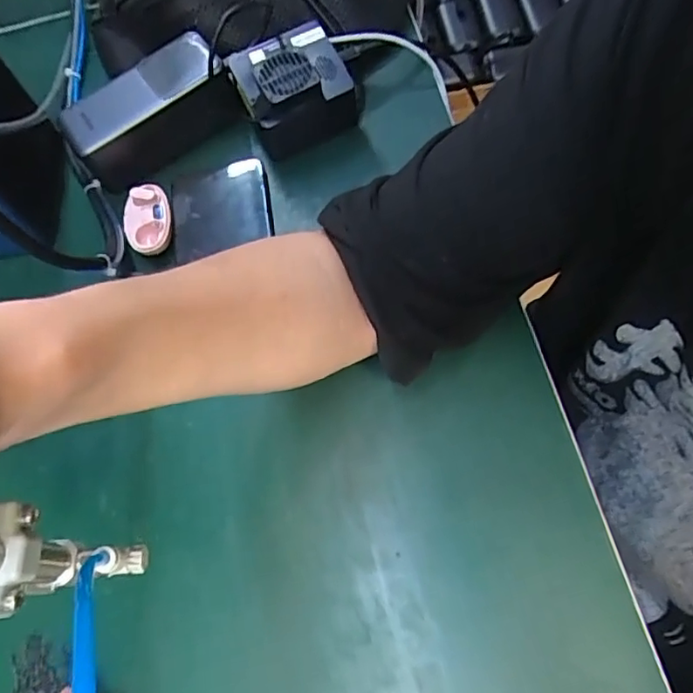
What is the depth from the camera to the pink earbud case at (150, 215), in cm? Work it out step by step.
Opposite edges: (147, 183), (147, 256)
True span parallel to the image plane ~ 5.5 cm
Span in pixels = 256 - 183 = 73 px
Focal length ~ 580 px
Depth = focal length * true span / span in pixels = 580 * 5.5 / 73 = 43.7 cm
